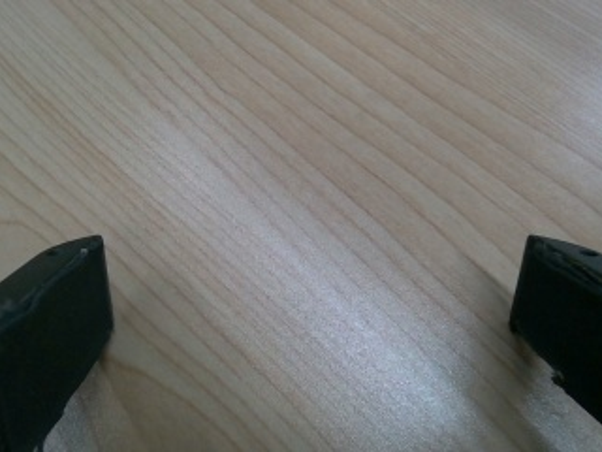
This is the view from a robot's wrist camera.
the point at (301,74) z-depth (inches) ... 5.1
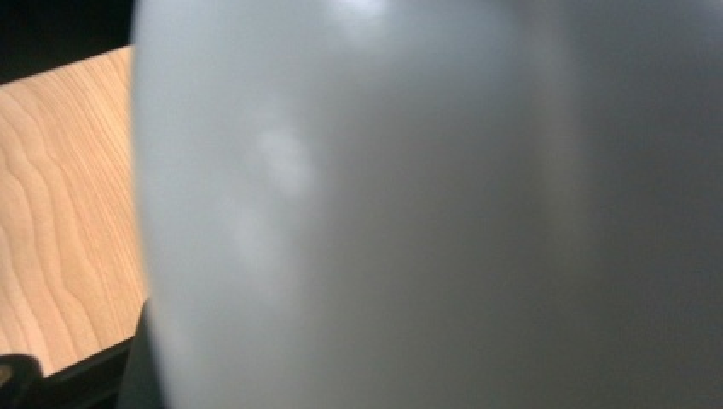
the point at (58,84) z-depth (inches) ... 13.9
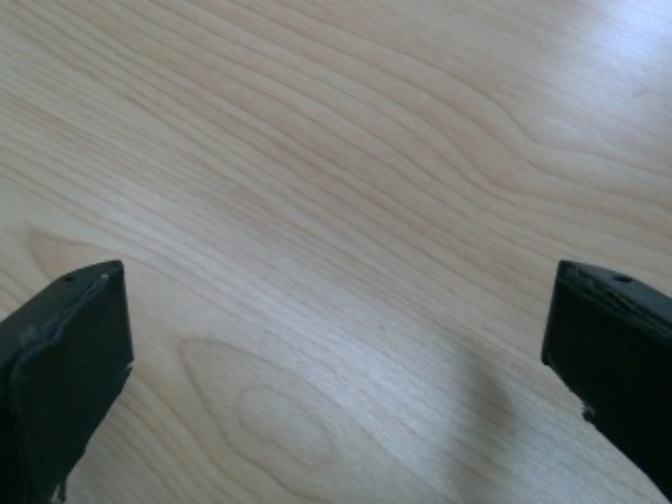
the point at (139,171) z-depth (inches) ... 5.4
